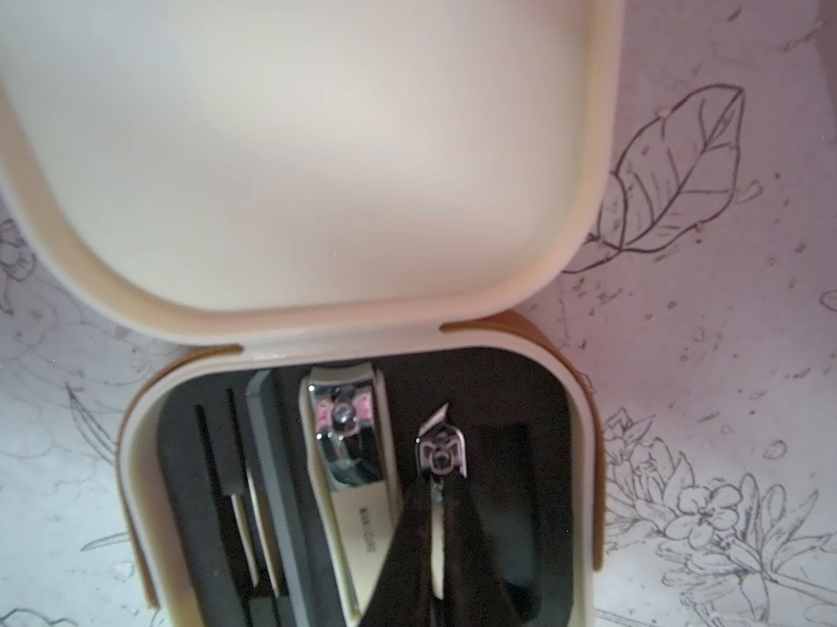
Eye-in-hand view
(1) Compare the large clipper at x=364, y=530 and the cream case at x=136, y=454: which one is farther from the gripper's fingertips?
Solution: cream case
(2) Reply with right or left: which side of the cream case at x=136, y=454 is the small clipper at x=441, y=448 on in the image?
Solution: right
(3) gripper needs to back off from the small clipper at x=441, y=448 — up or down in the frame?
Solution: down
